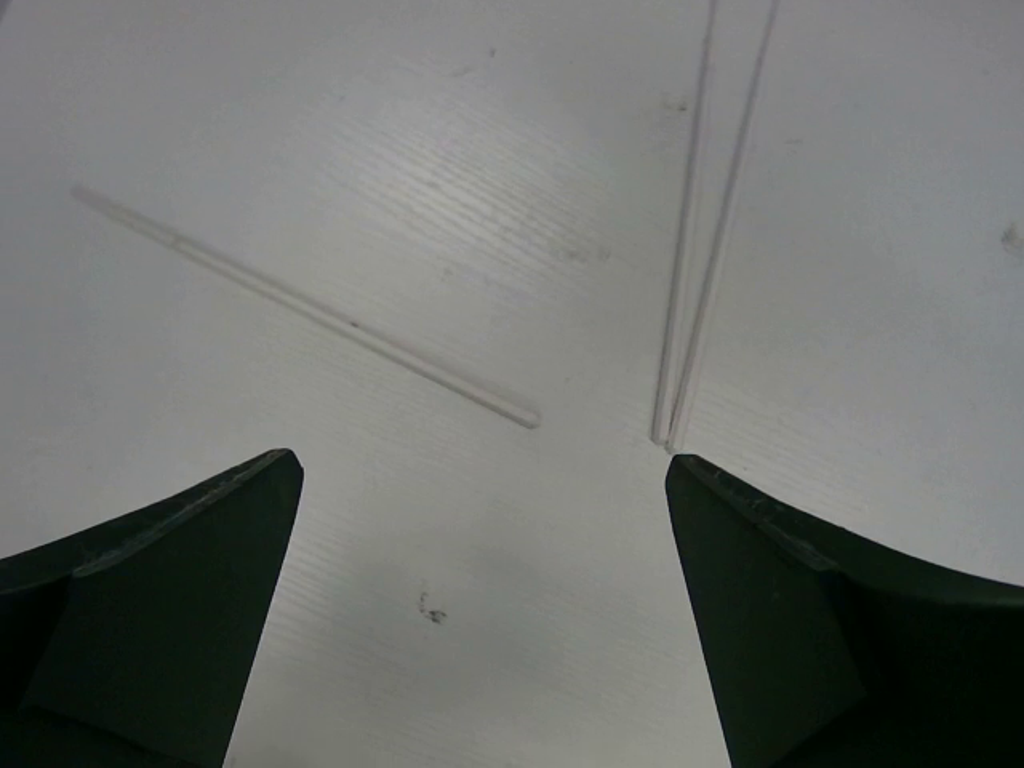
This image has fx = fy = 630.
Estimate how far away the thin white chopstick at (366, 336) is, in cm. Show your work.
True span ≈ 23.2 cm
Edges: (72, 189), (540, 423)
Span in pixels = sqrt((540 - 72)^2 + (423 - 189)^2) = 523 px
Distance from the camera = focal length * true span / span in pixels = 630 * 23.2 / 523 = 27.9 cm
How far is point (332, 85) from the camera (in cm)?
28.0
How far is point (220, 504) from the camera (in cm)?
10.9
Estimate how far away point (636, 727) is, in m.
0.31
